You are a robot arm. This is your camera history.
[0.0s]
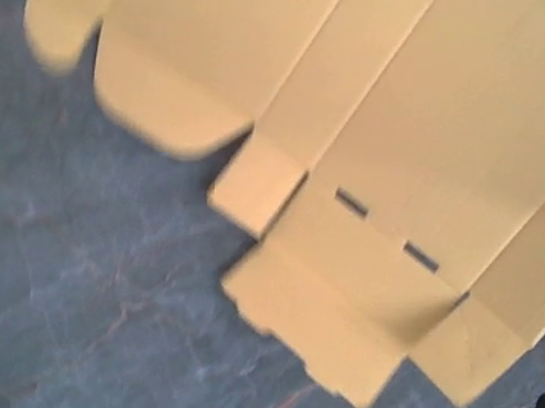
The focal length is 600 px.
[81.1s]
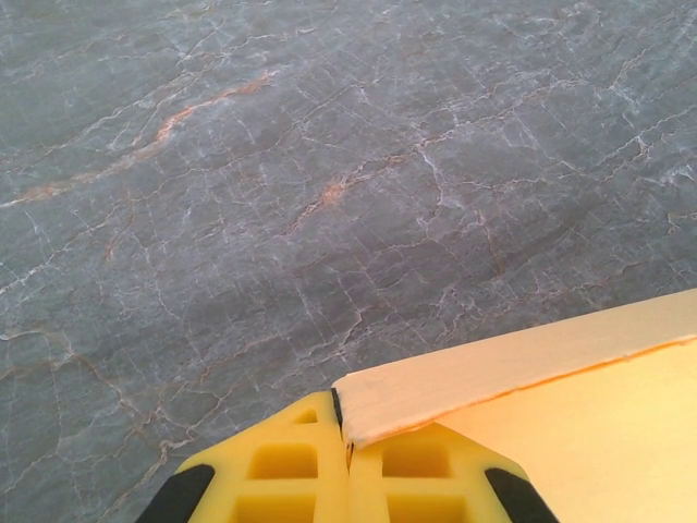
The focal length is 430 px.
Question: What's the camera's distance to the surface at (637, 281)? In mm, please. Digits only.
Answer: 225

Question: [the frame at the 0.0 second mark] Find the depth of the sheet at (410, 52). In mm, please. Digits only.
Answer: 293

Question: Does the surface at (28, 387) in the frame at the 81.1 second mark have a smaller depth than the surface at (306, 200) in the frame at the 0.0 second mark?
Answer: Yes.

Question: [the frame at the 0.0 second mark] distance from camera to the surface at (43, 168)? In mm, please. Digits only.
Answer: 293

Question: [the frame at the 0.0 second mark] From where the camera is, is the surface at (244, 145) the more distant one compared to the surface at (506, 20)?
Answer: Yes.

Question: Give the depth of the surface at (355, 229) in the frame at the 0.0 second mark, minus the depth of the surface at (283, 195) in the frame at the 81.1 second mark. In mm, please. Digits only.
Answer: 68

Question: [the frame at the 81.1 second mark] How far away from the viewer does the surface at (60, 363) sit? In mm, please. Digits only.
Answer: 201

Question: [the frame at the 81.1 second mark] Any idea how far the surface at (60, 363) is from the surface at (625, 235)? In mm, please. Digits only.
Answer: 300

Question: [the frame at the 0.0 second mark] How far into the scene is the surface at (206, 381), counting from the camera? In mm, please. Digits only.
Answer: 317

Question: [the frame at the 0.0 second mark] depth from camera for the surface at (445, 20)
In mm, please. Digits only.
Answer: 287

